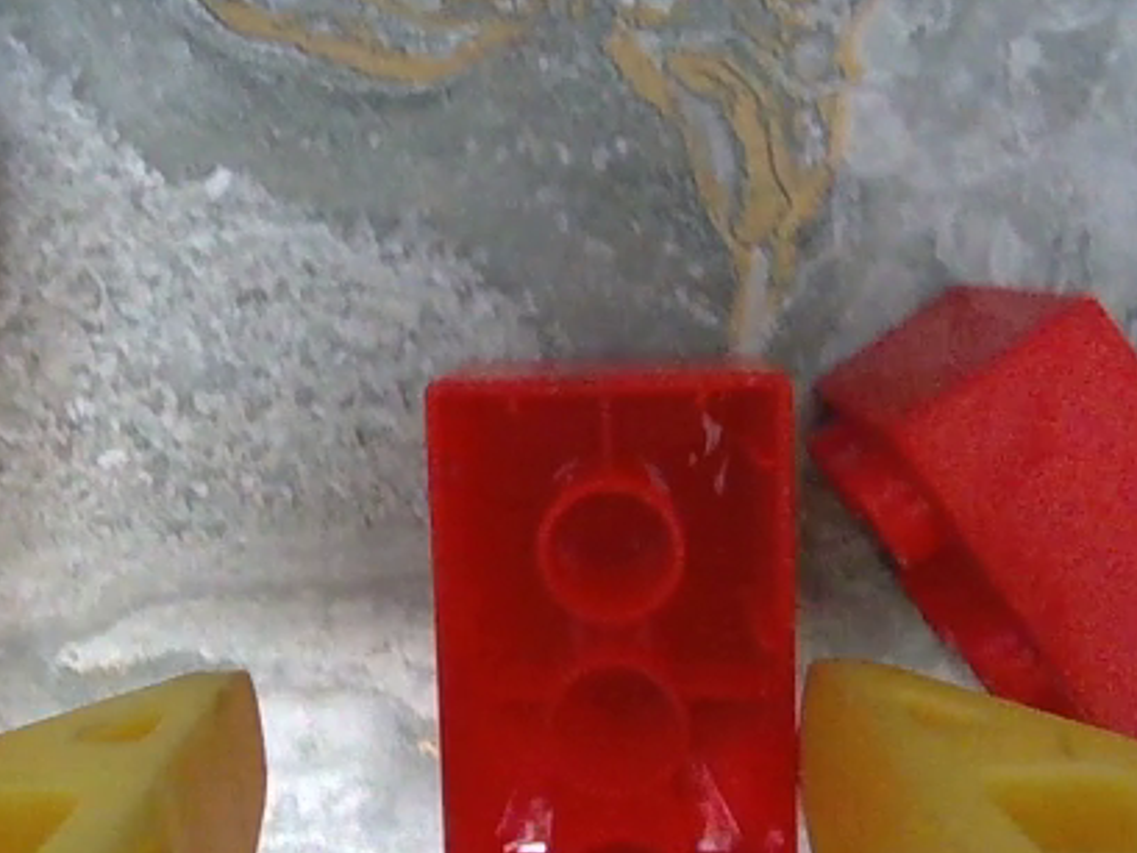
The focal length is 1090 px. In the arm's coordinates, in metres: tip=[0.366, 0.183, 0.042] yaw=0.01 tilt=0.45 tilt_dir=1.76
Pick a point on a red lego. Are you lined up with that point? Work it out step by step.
Red lego: at (612, 509)
Going straight down, the gripper lands at: (536, 705)
Offset right in the picture ≈ 0.007 m
Offset up in the picture ≈ 0.017 m
Picture right, in the arm's axes = (cos(yaw), sin(yaw)) = (cos(0.01), sin(0.01)) = (1.000, 0.010)
Picture up, in the arm's axes = (-sin(yaw), cos(yaw)) = (-0.010, 1.000)
Move = offset right × picture right + offset up × picture up = 0.007 × (1.000, 0.010) + 0.017 × (-0.010, 1.000) = (0.007, 0.017) m
Goal = tip + move = (0.366, 0.183) + (0.007, 0.017) = (0.373, 0.200) m
Distance to move = √(0.007² + 0.017²) = 0.018 m
Lined up (within 0.02 m)? 0.018 < 0.02, so yes
